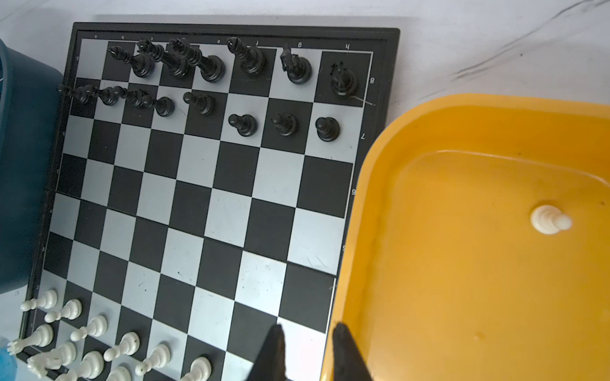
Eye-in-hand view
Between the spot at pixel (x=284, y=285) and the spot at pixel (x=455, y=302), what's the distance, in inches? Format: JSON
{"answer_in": 4.4}
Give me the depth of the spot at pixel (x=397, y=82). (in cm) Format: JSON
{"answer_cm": 21.0}
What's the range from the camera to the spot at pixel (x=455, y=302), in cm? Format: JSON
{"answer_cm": 19.4}
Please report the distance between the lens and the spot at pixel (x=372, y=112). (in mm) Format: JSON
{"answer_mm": 196}
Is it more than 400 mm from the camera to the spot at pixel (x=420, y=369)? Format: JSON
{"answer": false}
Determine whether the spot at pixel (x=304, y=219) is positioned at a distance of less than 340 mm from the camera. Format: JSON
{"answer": true}
